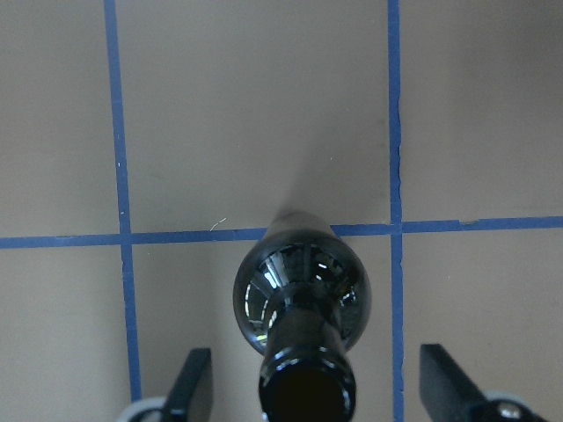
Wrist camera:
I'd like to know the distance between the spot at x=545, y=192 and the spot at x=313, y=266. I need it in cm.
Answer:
26.8
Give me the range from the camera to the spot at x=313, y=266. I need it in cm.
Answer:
19.5
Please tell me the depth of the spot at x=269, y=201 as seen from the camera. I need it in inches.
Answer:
14.3
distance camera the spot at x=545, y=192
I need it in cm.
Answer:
35.3
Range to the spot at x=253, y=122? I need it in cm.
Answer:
35.8
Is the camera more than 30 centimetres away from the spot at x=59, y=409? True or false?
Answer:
True.
